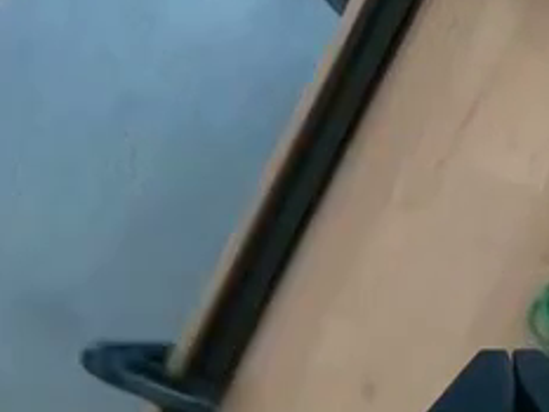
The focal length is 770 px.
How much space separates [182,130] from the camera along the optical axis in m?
1.47

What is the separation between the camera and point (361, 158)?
396 millimetres

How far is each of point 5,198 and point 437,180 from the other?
136.2 centimetres

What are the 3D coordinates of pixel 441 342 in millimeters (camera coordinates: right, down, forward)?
(81, 66, 360)

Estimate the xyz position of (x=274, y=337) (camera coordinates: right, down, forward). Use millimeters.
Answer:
(1, 68, 398)

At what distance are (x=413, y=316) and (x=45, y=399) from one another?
124.3cm

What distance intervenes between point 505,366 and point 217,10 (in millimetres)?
1449

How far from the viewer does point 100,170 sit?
152.6cm

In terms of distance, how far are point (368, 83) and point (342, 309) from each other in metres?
0.12

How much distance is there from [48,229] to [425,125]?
1266 mm

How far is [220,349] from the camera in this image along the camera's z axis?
0.40 m

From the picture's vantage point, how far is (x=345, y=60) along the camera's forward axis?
0.40m

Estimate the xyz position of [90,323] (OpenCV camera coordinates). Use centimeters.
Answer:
(-32.2, 21.6, 146.8)

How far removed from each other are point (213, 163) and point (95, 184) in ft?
0.80

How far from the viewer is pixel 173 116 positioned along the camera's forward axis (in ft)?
4.86

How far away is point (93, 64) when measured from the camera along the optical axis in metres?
1.58

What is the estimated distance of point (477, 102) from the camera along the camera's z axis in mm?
376

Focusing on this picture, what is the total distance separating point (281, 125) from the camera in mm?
1383
